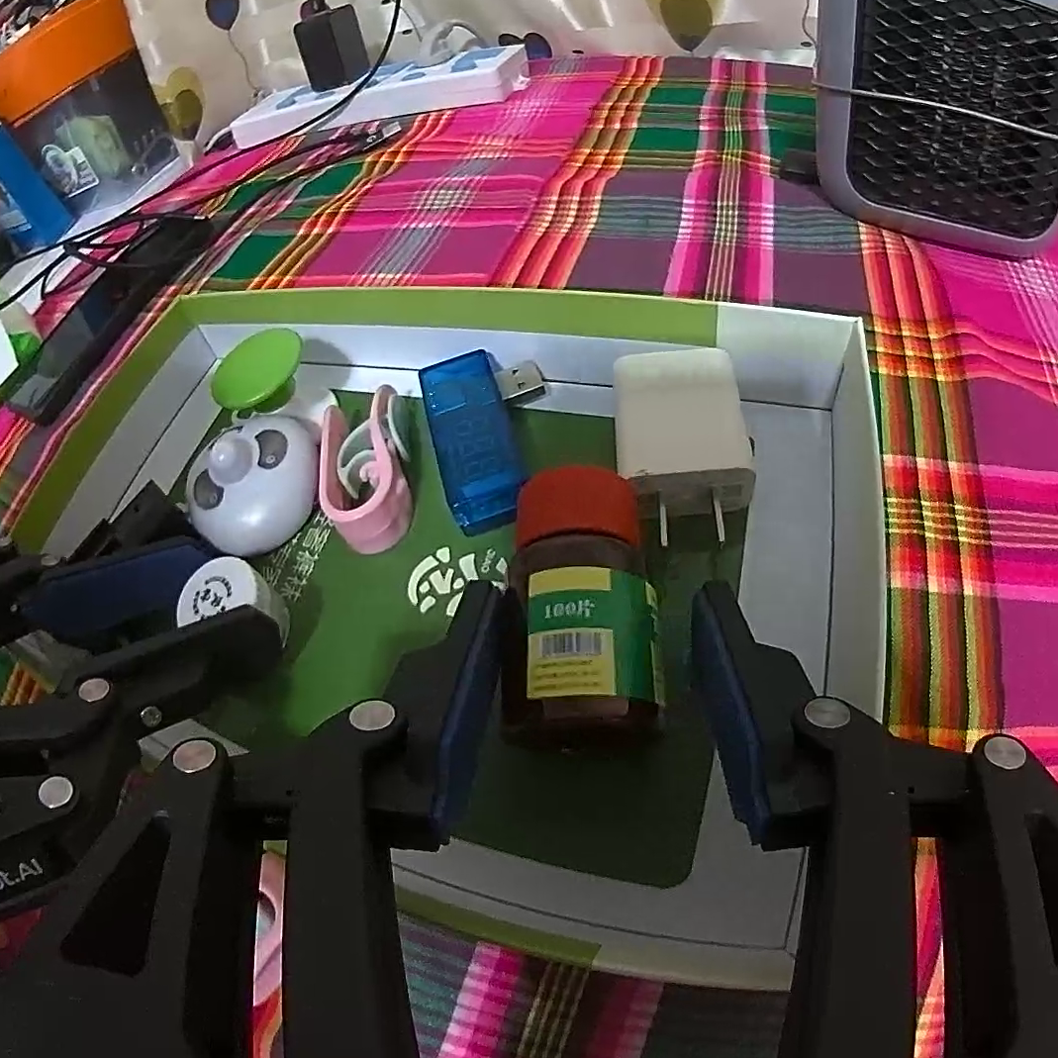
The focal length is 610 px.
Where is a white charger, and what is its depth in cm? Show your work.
Location: (682, 439)
Opposite edges: (617, 453), (750, 441)
Size in the image = sqrt((750 - 617)**2 + (453 - 441)**2) = 134 px
Real size ~ 3.2 cm
Depth = focal length * real size / size in the image = 610 * 3.2 / 134 = 14.6 cm
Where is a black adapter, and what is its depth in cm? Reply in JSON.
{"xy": [330, 38], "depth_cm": 35.7}
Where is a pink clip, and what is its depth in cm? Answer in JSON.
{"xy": [374, 525], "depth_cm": 14.5}
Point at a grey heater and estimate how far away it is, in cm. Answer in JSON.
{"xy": [956, 51], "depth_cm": 15.4}
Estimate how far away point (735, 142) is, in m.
0.292
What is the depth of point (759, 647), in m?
0.092
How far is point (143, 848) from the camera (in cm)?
4.6
